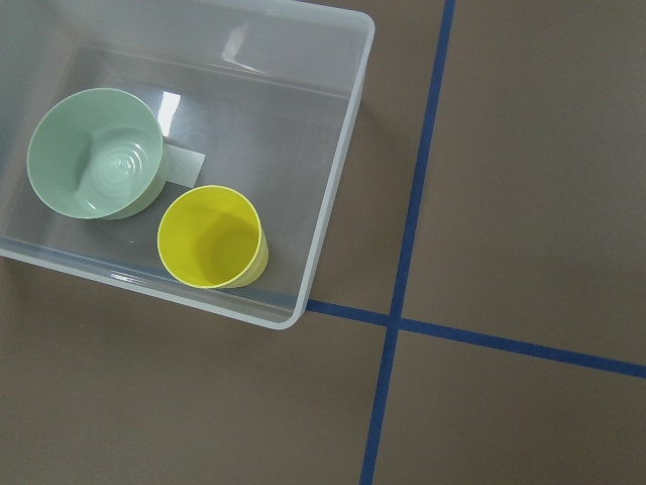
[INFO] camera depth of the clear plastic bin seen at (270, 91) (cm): 45.6
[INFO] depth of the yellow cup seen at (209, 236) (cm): 41.5
